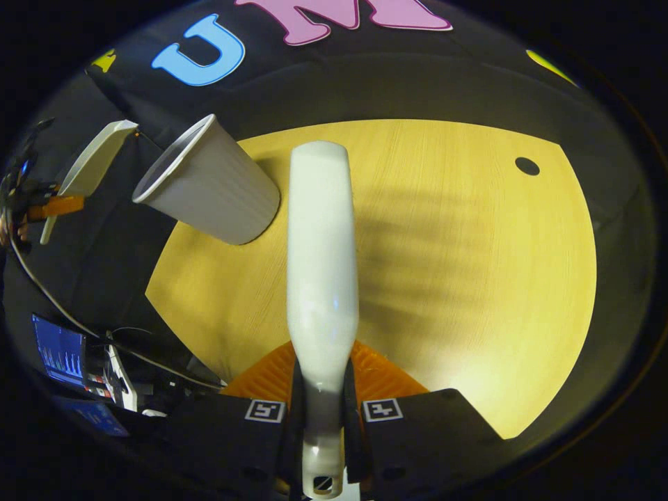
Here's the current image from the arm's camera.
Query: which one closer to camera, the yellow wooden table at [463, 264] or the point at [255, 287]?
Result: The yellow wooden table at [463, 264]
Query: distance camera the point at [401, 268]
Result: 9.2 inches
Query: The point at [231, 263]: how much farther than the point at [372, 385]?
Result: 9.8 inches
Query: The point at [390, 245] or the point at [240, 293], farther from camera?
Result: The point at [240, 293]
